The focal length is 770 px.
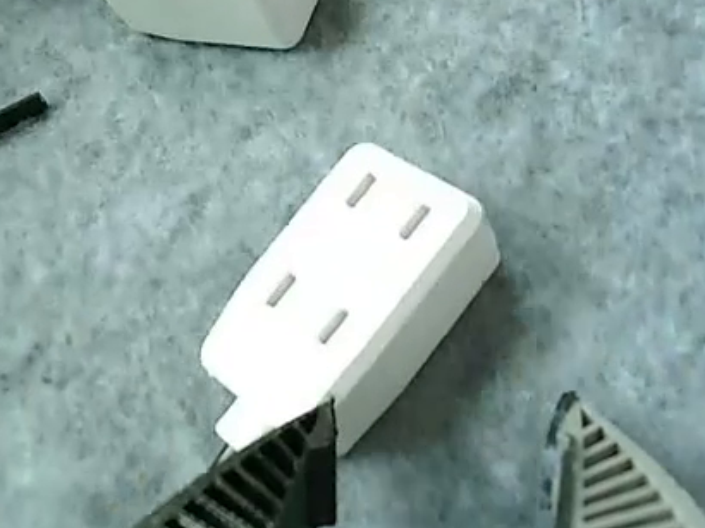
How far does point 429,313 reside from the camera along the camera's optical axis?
5.07 inches

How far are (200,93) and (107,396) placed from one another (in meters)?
0.071

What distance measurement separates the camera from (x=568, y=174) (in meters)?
0.146

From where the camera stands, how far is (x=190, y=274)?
0.514 ft

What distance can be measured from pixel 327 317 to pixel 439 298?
0.019 meters

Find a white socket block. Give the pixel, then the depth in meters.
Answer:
(356,300), 0.125 meters

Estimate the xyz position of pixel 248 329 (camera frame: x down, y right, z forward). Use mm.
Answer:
(11, -18, 131)

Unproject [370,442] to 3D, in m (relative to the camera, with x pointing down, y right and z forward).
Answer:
(0.031, 0.003, 0.133)

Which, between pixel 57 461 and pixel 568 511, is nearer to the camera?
pixel 568 511

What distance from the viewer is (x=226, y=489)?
0.333ft

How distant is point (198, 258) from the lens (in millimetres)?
158

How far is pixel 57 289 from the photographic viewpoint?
165 millimetres

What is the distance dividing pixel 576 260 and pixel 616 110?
3.2cm

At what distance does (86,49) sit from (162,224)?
2.36 inches

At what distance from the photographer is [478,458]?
0.416ft

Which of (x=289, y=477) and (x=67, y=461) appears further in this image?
(x=67, y=461)

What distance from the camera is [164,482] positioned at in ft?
0.456
